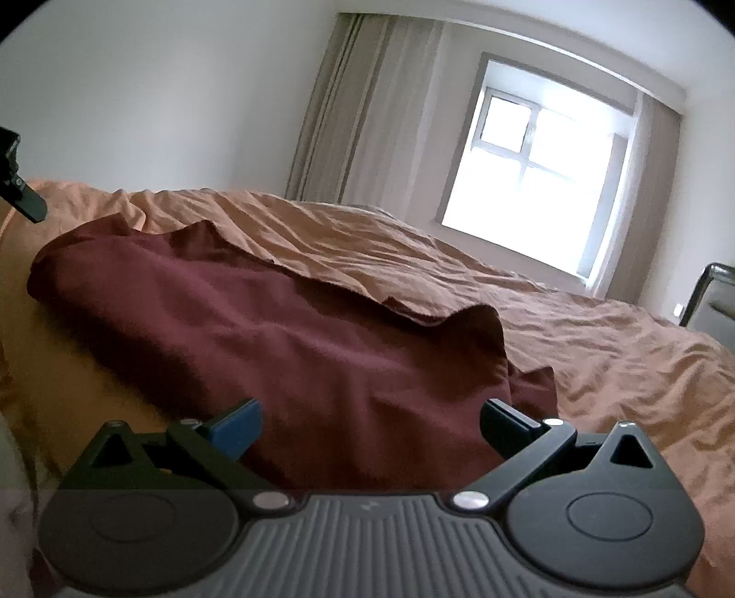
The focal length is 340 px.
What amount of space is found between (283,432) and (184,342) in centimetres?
8.5

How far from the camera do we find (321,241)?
2.131 ft

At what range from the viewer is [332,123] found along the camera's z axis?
2.63 metres

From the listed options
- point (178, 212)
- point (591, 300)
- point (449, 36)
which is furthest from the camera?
point (449, 36)

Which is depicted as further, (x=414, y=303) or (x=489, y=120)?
(x=489, y=120)

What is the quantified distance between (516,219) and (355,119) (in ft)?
5.79

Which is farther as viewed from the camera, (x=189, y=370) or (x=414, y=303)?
(x=414, y=303)

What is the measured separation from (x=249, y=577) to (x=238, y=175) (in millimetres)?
2636

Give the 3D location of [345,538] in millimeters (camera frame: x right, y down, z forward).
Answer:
(-4, 35, 47)

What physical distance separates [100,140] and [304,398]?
1850mm

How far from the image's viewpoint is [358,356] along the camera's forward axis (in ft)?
0.86

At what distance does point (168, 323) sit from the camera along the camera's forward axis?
20.1 centimetres

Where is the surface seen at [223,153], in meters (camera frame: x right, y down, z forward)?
(-1.000, -1.140, 1.999)

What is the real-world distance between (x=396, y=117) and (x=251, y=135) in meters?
1.20

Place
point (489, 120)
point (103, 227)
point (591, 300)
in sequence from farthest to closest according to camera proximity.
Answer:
1. point (489, 120)
2. point (591, 300)
3. point (103, 227)

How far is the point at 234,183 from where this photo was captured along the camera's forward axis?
222.8 cm

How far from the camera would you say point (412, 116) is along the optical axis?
96.59 inches

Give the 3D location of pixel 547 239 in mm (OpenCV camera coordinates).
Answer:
(1737, -779, 2931)

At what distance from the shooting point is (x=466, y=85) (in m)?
2.33

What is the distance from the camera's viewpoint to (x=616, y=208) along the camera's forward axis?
7.024 feet

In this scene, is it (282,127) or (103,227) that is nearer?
(103,227)

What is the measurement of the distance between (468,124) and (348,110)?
1.04m

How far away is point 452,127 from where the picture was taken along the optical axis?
8.150 ft
